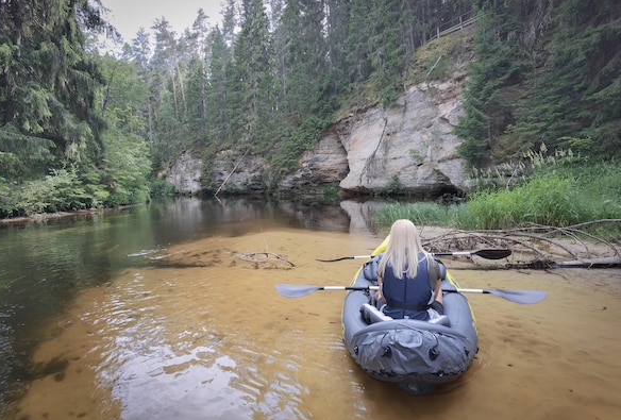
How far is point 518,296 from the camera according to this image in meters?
3.82

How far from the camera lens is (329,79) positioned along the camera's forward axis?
26930 mm

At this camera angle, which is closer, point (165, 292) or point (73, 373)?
point (73, 373)

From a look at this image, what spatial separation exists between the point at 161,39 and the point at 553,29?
53.6 m

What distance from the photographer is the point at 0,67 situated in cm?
1291

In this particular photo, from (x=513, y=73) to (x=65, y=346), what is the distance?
18.0m

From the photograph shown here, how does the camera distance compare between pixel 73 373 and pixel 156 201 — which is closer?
pixel 73 373

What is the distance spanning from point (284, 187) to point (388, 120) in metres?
12.3

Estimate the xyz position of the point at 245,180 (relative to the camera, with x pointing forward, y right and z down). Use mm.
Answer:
(35710, -6858, -3136)

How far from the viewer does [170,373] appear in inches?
130

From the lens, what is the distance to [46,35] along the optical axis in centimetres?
1458

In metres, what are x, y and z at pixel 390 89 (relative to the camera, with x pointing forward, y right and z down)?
(21.58, 5.07, -7.61)

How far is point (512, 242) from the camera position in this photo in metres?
7.00

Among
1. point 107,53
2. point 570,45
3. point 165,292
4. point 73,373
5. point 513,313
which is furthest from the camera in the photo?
point 107,53

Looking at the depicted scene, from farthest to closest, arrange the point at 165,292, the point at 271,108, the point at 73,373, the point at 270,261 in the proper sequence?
the point at 271,108 > the point at 270,261 > the point at 165,292 > the point at 73,373

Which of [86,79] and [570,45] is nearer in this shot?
[570,45]

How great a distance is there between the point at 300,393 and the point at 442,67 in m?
20.4

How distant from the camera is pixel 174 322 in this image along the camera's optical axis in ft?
14.6

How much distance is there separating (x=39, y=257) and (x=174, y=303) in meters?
5.34

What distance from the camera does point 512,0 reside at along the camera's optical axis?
15389 mm

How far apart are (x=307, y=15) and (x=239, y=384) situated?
31.4 metres

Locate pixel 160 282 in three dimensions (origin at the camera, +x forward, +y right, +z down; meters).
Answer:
(6.16, -2.72, 1.30)

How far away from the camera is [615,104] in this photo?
10149 millimetres
